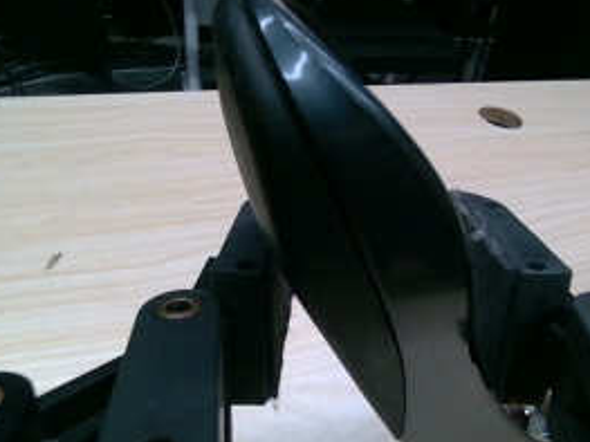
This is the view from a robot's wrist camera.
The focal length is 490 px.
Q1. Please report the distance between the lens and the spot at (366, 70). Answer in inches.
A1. 48.9 in

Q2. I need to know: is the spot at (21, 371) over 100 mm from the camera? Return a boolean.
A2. True

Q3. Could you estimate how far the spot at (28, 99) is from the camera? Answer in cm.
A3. 45.6 cm

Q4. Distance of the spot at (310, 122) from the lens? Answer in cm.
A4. 6.3 cm

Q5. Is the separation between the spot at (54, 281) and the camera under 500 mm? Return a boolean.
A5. True

